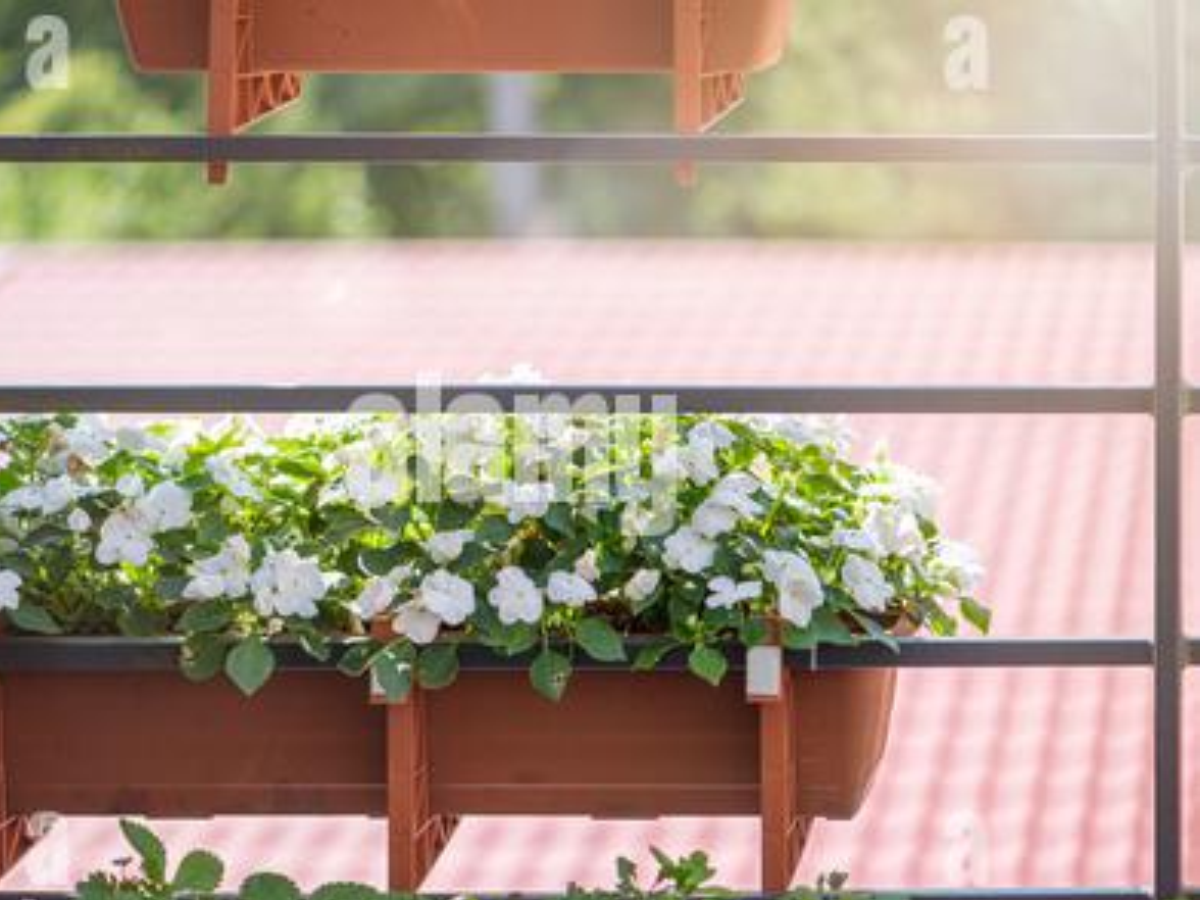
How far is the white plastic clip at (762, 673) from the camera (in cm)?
367.9
